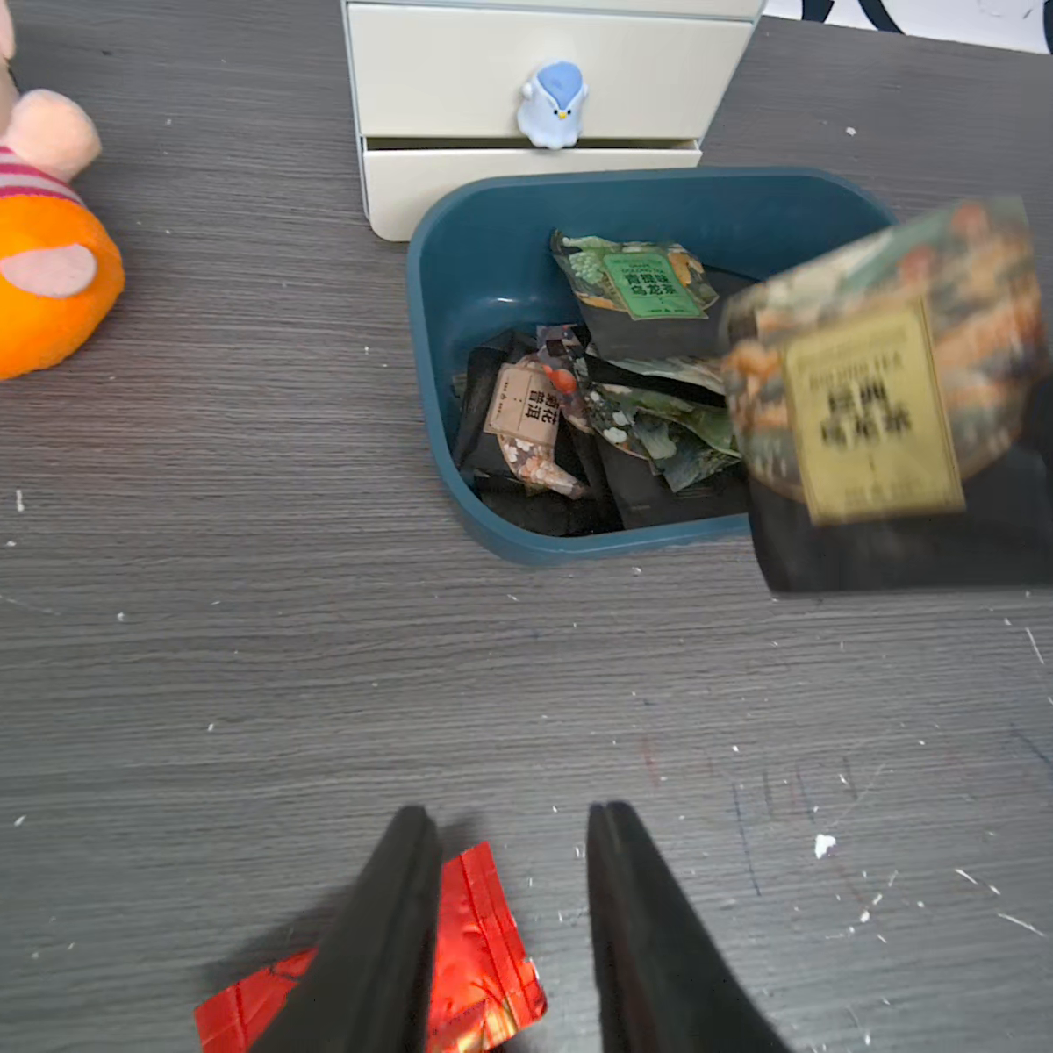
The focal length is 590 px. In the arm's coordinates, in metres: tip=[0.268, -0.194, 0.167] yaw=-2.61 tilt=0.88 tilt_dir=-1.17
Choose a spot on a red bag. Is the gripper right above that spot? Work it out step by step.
Red bag: pixel (476, 947)
Where the gripper would land: (441, 804)
Offset right in the image ≈ 0.012 m
Offset up in the image ≈ -0.042 m
Image right, in the arm's axes = (cos(yaw), sin(yaw)) = (cos(-2.61), sin(-2.61)) = (-0.862, -0.507)
Image up, in the arm's axes = (-sin(yaw), cos(yaw)) = (0.507, -0.862)
Move = offset right * image right + offset up * image up = 0.012 * (-0.862, -0.507) + (-0.042) * (0.507, -0.862) = (-0.032, 0.030) m
Goal = tip + move = (0.268, -0.194) + (-0.032, 0.030) = (0.236, -0.164) m
Distance to move = sqrt((-0.032)^2 + 0.030^2) = 0.044 m
Lined up (within 0.02 m)? 0.044 >= 0.02, so no
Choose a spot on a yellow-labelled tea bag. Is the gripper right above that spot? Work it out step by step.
Yellow-labelled tea bag: pixel (877, 402)
Where the gripper would land: (441, 804)
Offset right in the image ≈ 0.099 m
Offset up in the image ≈ 0.090 m
Image right, in the arm's axes = (cos(yaw), sin(yaw)) = (cos(-2.61), sin(-2.61)) = (-0.862, -0.507)
Image up, in the arm's axes = (-sin(yaw), cos(yaw)) = (0.507, -0.862)
Move = offset right * image right + offset up * image up = 0.099 * (-0.862, -0.507) + 0.090 * (0.507, -0.862) = (-0.040, -0.128) m
Goal = tip + move = (0.268, -0.194) + (-0.040, -0.128) = (0.228, -0.322) m
Distance to move = sqrt((-0.040)^2 + (-0.128)^2) = 0.134 m
Lined up (within 0.02 m)? 0.134 >= 0.02, so no
